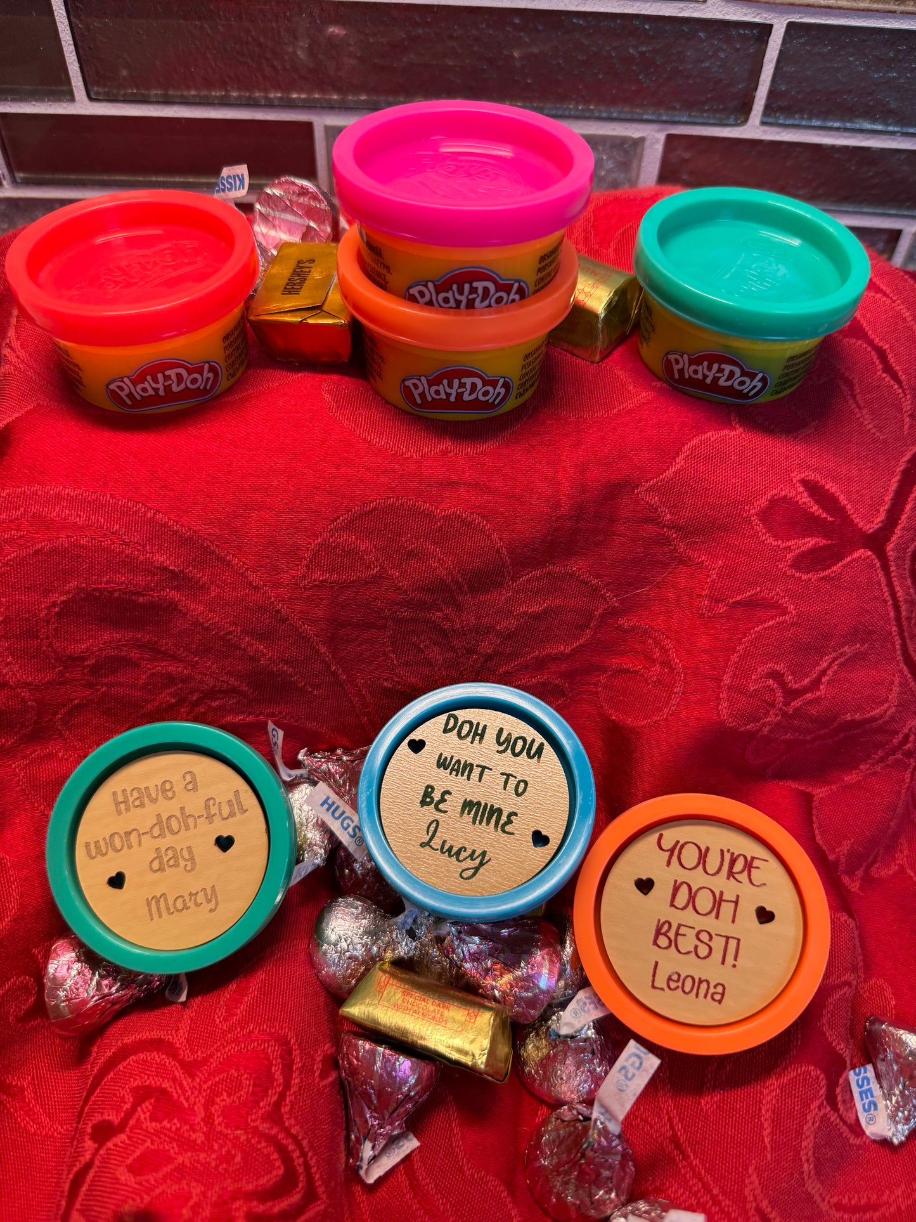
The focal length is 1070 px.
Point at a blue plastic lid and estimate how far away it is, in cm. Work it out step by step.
Pixel: (477, 798)
Edge pixels: (413, 702), (542, 901)
Size in pixels = √((542 − 413)² + (901 − 702)²) = 237 px
Actual size ≈ 4.8 cm
Distance from the camera = focal length × actual size ÷ size in pixels = 1070 × 4.8 ÷ 237 = 21.7 cm
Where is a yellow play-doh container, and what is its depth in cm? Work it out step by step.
Pixel: (452, 345)
Edge pixels: (364, 337), (542, 350)
Size in pixels = √((542 − 364)² + (350 − 337)²) = 178 px
Actual size ≈ 3.5 cm
Distance from the camera = focal length × actual size ÷ size in pixels = 1070 × 3.5 ÷ 178 = 21.0 cm
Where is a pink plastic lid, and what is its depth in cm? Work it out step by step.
Pixel: (463, 172)
Edge pixels: (333, 167), (590, 180)
Size in pixels = √((590 − 333)² + (180 − 167)²) = 257 px
Actual size ≈ 5.0 cm
Distance from the camera = focal length × actual size ÷ size in pixels = 1070 × 5.0 ÷ 257 = 20.8 cm
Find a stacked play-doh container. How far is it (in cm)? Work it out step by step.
Pixel: (458, 248)
Edge pixels: (451, 417), (466, 101)
Size in pixels = √((466 − 451)² + (417 − 101)²) = 316 px
Actual size ≈ 6.1 cm
Distance from the camera = focal length × actual size ÷ size in pixels = 1070 × 6.1 ÷ 316 = 20.7 cm
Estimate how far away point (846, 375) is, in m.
0.24
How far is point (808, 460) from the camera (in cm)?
22.7
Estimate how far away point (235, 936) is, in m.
0.21
